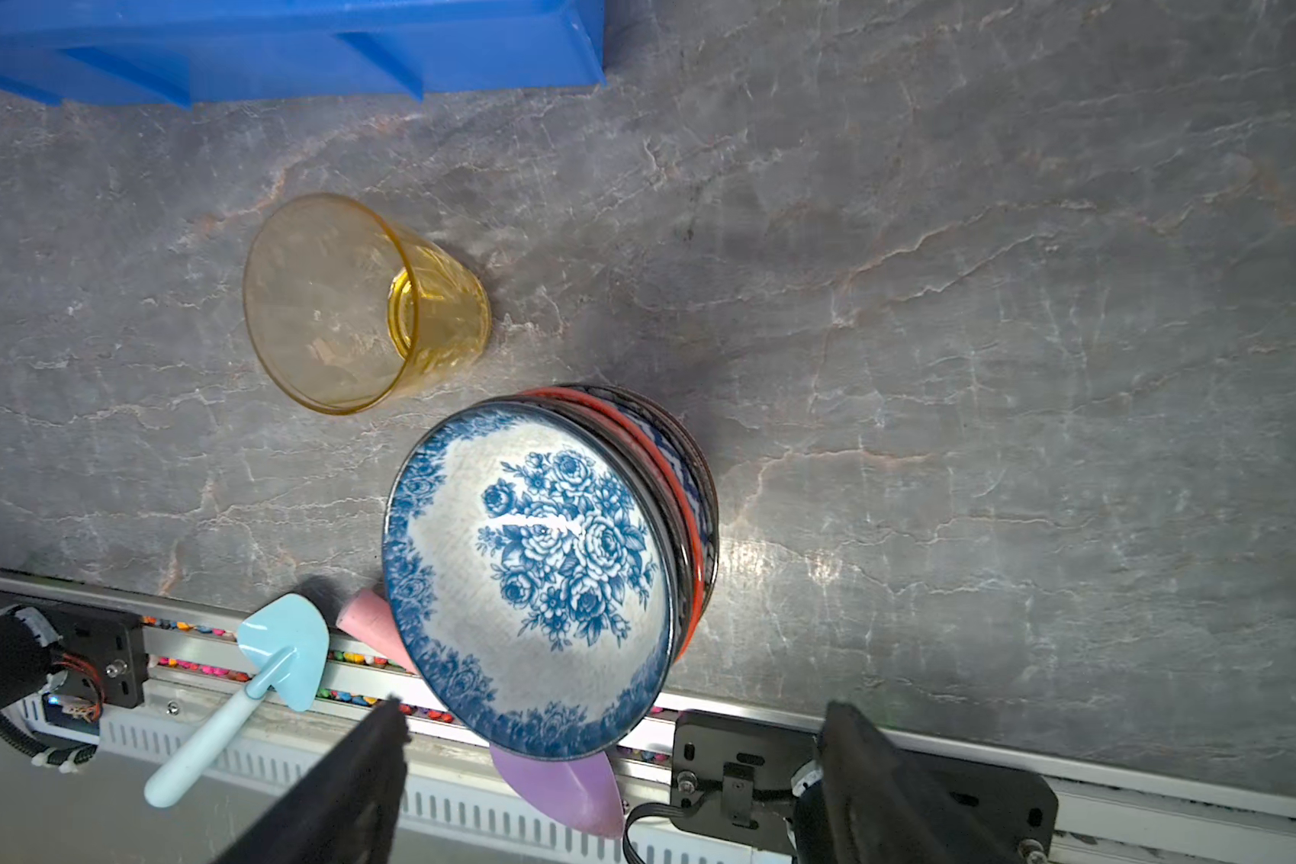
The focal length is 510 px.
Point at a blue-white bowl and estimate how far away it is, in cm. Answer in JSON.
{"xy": [525, 550], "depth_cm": 22.9}
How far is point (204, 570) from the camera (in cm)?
36.9
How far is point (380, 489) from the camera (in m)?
0.327
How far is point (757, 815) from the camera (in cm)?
29.6
